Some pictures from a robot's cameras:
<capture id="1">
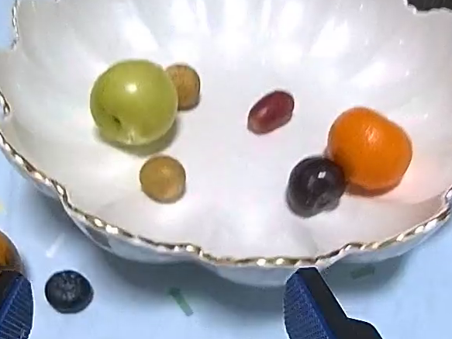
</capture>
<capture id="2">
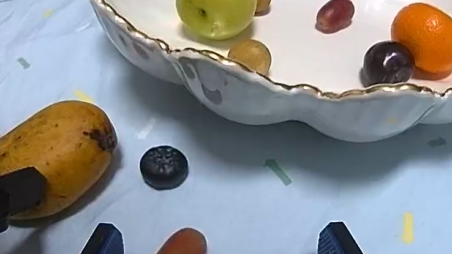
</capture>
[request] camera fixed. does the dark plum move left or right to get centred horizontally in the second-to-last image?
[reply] left
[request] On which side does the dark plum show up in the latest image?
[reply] right
